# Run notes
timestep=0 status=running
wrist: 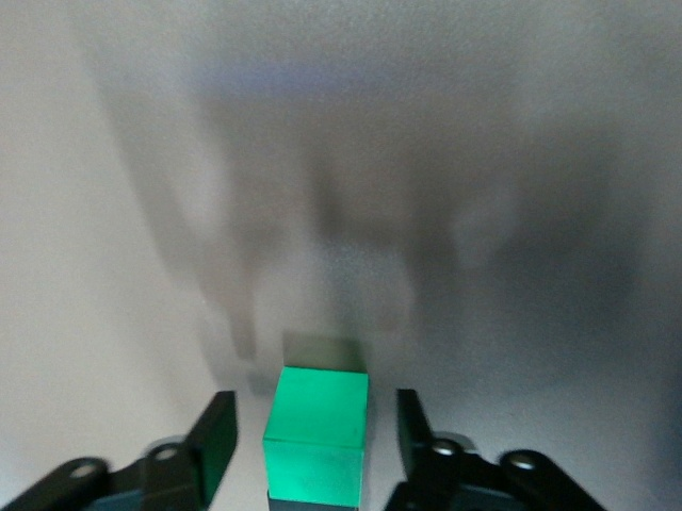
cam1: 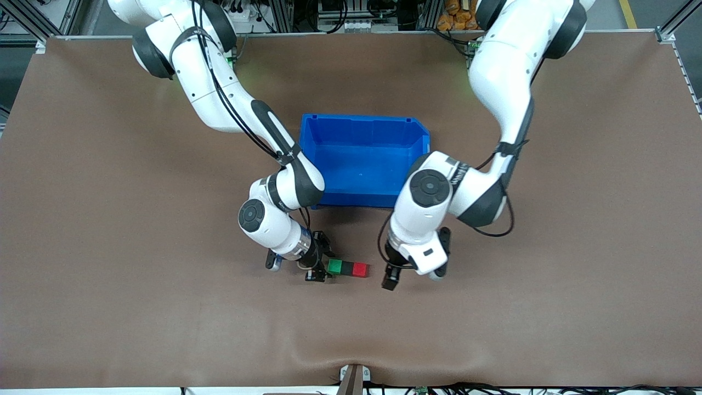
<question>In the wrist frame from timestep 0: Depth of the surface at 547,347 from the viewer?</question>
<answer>14.8 centimeters.</answer>
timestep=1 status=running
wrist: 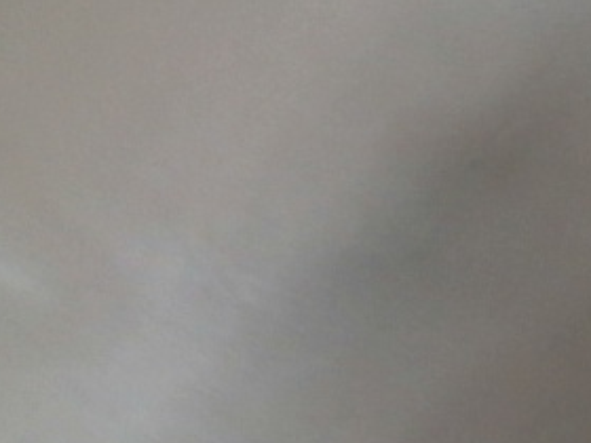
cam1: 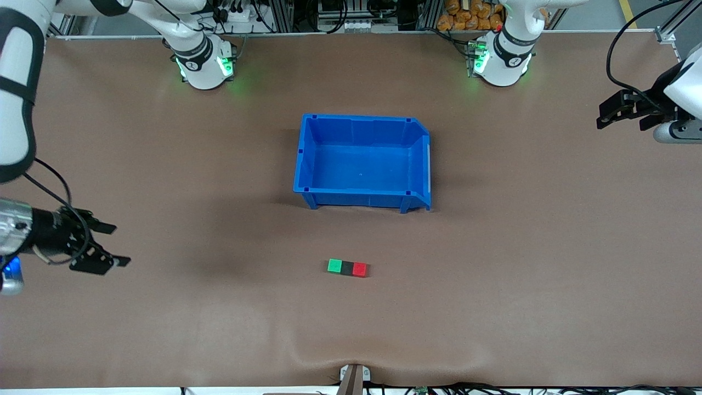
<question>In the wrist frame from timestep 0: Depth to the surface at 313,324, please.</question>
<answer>15.5 centimeters.</answer>
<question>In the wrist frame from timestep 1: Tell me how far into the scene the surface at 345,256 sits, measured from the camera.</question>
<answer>51.5 centimeters.</answer>
